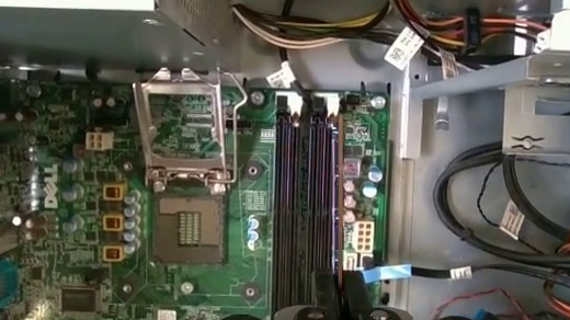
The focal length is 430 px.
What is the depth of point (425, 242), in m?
0.28
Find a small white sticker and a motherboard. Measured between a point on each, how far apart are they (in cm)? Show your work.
Small white sticker: pixel (409, 43), depth ≈ 23.2 cm
Motherboard: pixel (118, 260), depth ≈ 25.6 cm
Offset in the image plane ≈ 20.7 cm
Depth offset = 25.6 − 23.2 = 2.4 cm
Total distance = √(offset in the image plane² + depth offset²) = √(20.7² + 2.4²) = 20.8 cm
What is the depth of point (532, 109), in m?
0.22
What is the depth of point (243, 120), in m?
0.26
